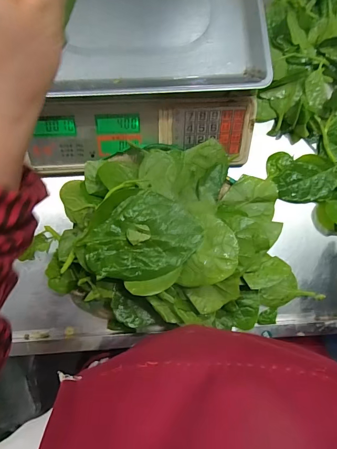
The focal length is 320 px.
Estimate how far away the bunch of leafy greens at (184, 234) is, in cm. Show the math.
Endpoints: (63, 293), (322, 295)
Physical size ≈ 34.7 cm
Size in the image = √((322 - 63)² + (295 - 293)²) = 259 px
Distance from the camera = focal length × physical size / size in the image = 320 × 34.7 / 259 = 42.9 cm
